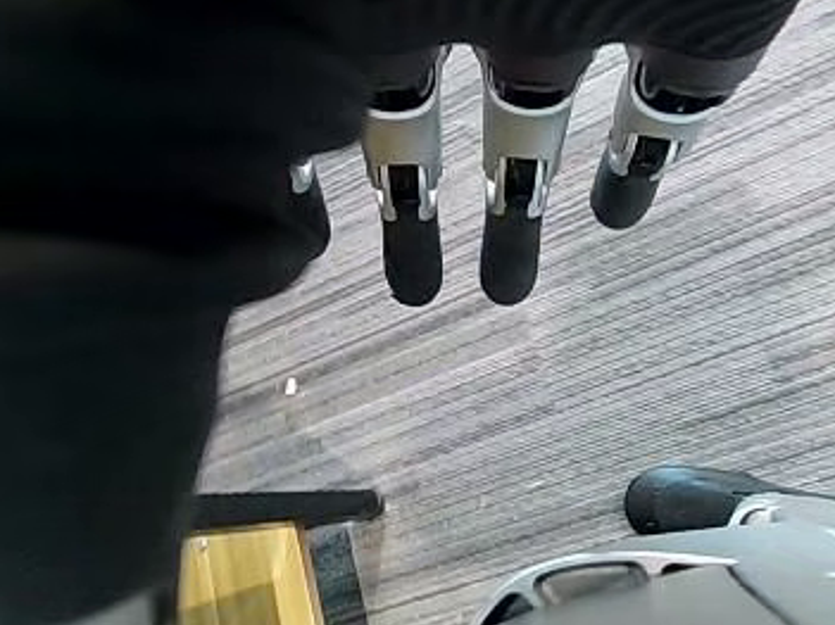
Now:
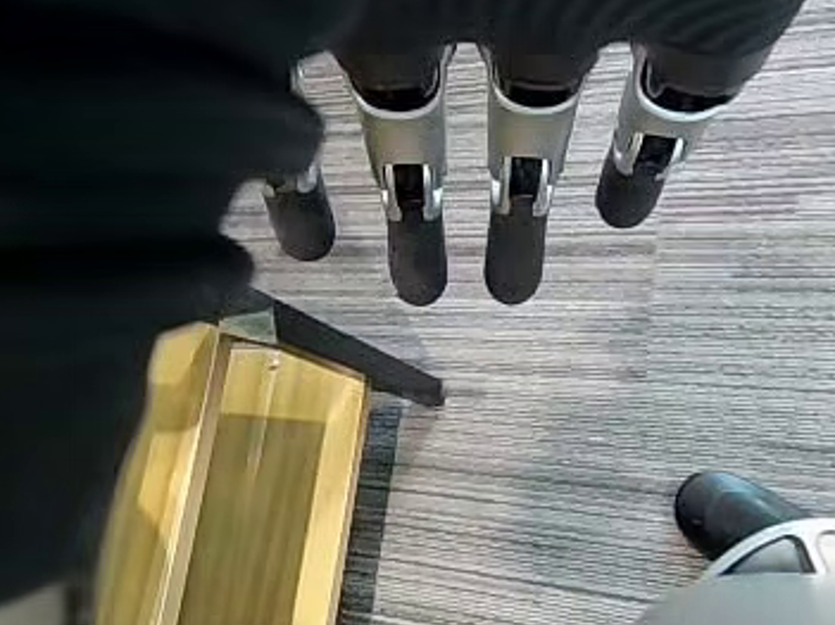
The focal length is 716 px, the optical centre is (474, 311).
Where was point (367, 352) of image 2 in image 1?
[289, 498]
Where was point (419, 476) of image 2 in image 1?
[389, 590]
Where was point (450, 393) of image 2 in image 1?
[387, 497]
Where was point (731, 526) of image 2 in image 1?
[683, 514]
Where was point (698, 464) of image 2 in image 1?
[633, 469]
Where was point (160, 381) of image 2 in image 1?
hidden
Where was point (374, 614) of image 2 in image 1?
out of view
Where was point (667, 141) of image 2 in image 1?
on the gripper
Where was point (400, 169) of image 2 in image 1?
on the gripper
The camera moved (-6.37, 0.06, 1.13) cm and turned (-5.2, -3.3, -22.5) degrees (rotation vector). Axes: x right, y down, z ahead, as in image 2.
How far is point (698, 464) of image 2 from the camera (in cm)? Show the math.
Match in image 1: (633, 469)
Lens distortion: small
With the camera's turn undone = (633, 469) rotated by (5.2, 3.3, 22.5) degrees = (612, 461)
Disparity in x = 612 - 698 = -86 px
Pixels from centre = 612 - 474 = 138 px
Depth = (focal length · move right - pixels from centre · move ahead) / disparity = (716 · (-6.37) - 138 · 1.13) / (-86) = (-4560.92 - 155.94) / (-86) = -4716.86 / (-86) = 54.8 cm
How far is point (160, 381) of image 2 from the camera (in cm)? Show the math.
Match in image 1: hidden, so can't triangulate
Depth ≈ 39.9 cm
